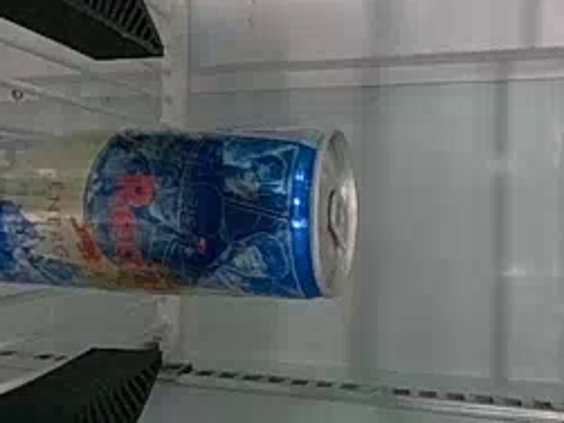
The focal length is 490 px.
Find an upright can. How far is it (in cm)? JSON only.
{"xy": [228, 214], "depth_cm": 12.9}
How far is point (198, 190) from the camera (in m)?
0.13
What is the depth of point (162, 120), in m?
0.30
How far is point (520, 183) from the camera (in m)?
0.28
